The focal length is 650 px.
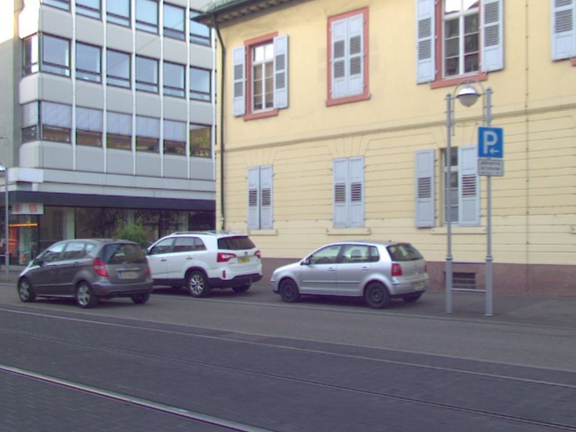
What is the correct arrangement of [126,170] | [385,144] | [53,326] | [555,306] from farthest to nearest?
[126,170] > [385,144] > [555,306] > [53,326]

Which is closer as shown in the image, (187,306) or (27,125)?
(187,306)

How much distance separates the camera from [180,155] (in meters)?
37.9

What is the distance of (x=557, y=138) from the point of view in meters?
15.4

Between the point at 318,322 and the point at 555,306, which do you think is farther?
the point at 555,306

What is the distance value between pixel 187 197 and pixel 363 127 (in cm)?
2024

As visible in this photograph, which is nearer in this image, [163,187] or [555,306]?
[555,306]

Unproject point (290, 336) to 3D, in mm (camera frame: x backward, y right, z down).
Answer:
(-10244, 38, 1856)

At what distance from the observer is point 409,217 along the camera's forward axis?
17.9m

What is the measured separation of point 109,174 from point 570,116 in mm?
24458

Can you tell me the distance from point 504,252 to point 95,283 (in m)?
9.78

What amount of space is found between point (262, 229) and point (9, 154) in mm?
17249

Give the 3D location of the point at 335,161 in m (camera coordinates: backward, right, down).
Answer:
(-19.38, 1.41, -1.56)

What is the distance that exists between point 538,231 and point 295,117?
27.1ft

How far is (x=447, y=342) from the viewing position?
385 inches

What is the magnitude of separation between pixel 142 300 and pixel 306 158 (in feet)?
25.0

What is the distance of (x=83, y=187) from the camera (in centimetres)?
3286

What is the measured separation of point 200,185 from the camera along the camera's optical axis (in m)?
37.8

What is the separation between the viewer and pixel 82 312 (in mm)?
14123

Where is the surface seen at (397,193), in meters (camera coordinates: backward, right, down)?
(-18.07, 3.02, -0.59)

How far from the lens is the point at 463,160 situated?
2077 centimetres

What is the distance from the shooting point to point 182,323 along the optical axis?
12.2 metres

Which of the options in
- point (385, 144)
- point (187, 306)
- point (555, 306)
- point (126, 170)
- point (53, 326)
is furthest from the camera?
point (126, 170)
